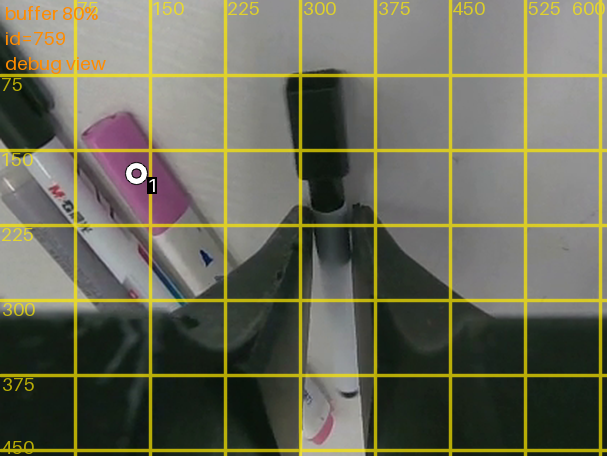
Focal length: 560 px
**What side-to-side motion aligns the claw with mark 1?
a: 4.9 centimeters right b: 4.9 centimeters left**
b

